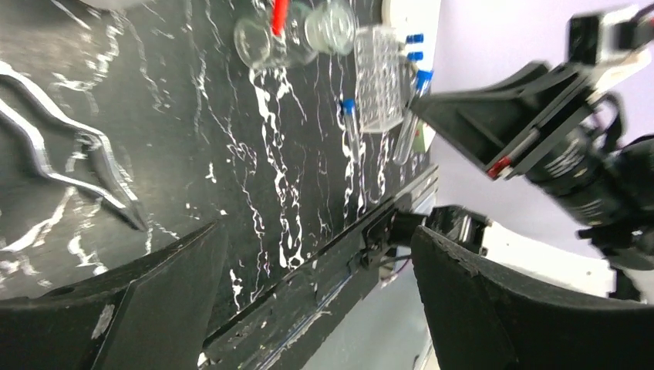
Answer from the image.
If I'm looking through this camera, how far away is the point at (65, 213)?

182 millimetres

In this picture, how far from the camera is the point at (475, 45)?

676 millimetres

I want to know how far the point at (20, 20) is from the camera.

159 millimetres

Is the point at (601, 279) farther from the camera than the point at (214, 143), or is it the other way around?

the point at (601, 279)

